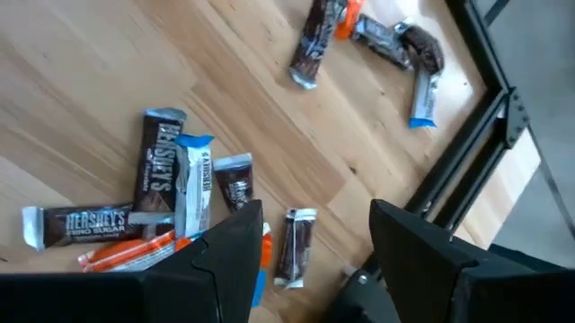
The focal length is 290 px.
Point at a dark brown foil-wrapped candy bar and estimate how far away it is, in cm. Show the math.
Location: (300, 216)
Endpoints: (288, 288), (302, 209)
Apparent span = √((302 − 288)² + (288 − 209)²) = 80 px
Actual span ≈ 8.0 cm
Depth = focal length × actual span ÷ apparent span = 290 × 8.0 ÷ 80 = 29.0 cm
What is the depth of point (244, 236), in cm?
7.8
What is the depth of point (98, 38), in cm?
20.0
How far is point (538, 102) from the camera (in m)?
2.144
